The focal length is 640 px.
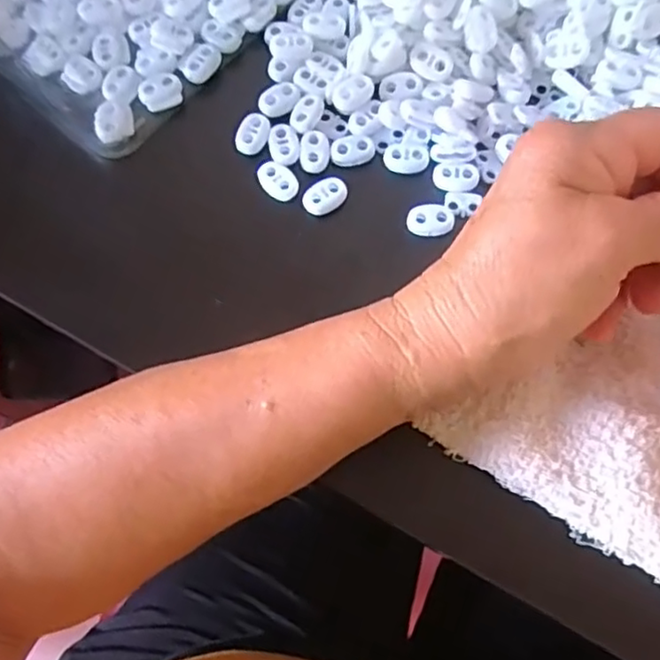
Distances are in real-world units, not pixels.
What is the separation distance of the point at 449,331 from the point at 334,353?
0.134ft

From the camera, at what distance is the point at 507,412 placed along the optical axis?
267 mm

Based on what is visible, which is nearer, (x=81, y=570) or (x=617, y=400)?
(x=81, y=570)

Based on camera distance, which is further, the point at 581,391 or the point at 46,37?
the point at 46,37

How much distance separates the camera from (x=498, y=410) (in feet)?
0.877

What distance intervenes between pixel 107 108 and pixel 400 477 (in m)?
0.235

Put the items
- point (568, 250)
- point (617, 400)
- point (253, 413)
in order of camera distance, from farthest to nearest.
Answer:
point (617, 400) → point (253, 413) → point (568, 250)

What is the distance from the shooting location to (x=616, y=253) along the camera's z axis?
0.682ft

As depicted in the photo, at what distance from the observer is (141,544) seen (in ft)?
0.791

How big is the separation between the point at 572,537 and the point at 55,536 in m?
0.207

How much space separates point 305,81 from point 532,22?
0.398 feet

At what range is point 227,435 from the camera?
0.229 metres

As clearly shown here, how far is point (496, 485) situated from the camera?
0.902 ft

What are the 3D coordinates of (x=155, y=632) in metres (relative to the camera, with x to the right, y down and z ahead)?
(-0.115, 0.201, 0.411)

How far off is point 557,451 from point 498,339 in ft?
0.261

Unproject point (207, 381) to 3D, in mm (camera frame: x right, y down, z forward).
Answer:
(-45, 19, 235)

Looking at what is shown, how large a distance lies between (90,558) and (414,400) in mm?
136

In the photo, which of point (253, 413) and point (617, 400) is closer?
point (253, 413)

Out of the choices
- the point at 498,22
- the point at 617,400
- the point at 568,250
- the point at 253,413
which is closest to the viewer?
the point at 568,250

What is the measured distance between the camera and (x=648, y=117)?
0.223 meters

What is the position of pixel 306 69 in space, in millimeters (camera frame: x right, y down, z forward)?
(-12, -136, 342)

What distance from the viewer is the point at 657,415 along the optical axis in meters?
0.264

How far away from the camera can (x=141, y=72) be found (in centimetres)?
34.4
